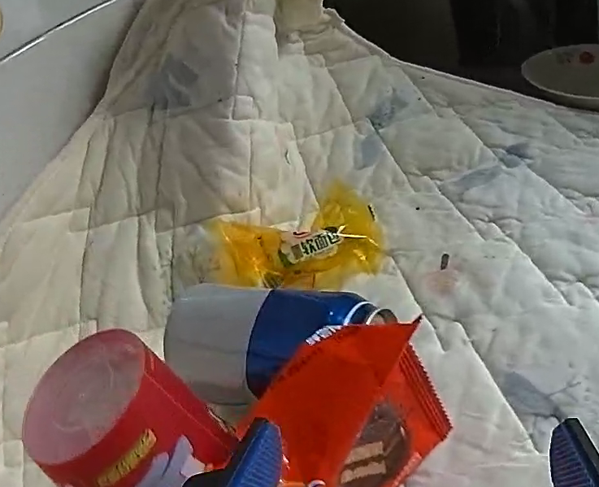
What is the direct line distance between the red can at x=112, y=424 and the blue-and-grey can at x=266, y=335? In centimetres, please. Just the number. 10
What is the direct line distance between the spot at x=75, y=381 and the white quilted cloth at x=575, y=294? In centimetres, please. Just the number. 25
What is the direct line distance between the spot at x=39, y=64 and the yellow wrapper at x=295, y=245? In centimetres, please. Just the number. 26
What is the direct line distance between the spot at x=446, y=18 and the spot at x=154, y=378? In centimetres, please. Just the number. 59
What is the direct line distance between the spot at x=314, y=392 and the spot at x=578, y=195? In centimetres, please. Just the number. 26
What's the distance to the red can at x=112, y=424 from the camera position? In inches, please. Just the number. 5
